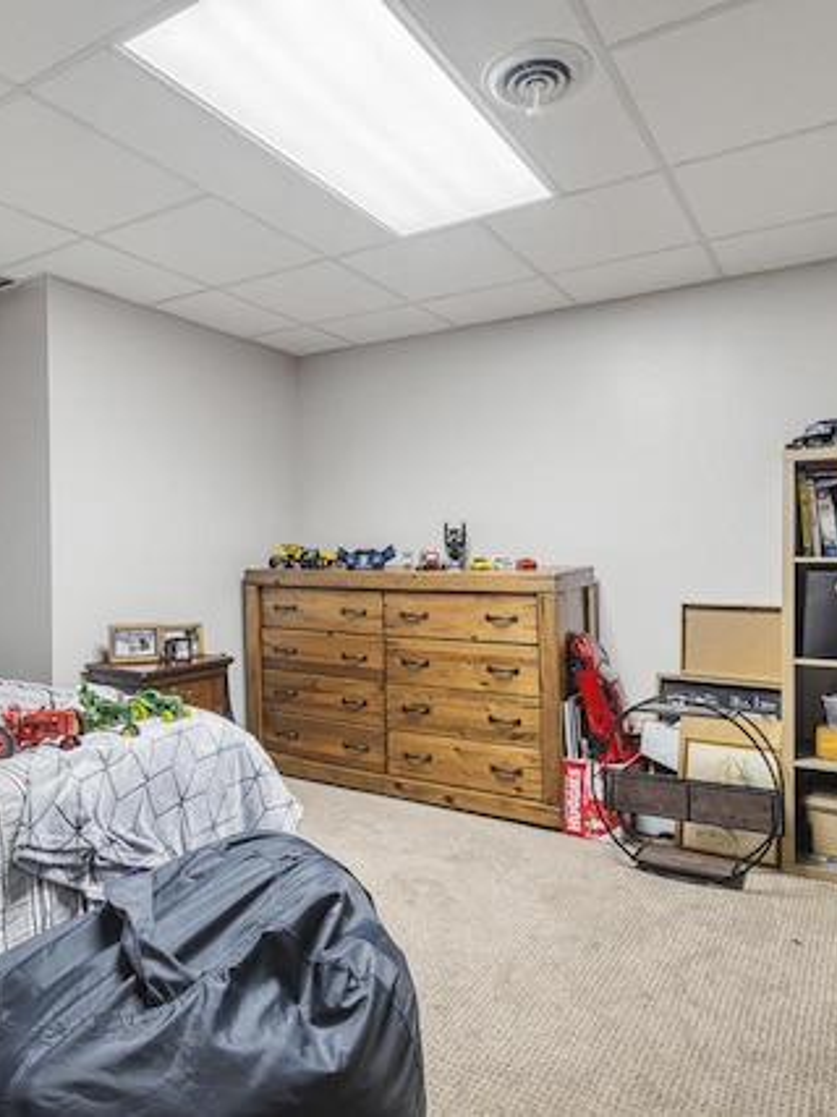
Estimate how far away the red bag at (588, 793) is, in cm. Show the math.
Opposite edges: (586, 758), (586, 839)
Real size ≈ 33.7 cm
Apparent size = 839 - 758 = 81 px
Focal length ≈ 760 px
Depth = focal length * real size / apparent size = 760 * 33.7 / 81 = 316.2 cm
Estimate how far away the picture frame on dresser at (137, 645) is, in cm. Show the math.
Opposite edges: (106, 647), (162, 647)
Real size ≈ 25.5 cm
Apparent size = 162 - 106 = 56 px
Depth = focal length * real size / apparent size = 760 * 25.5 / 56 = 346.1 cm
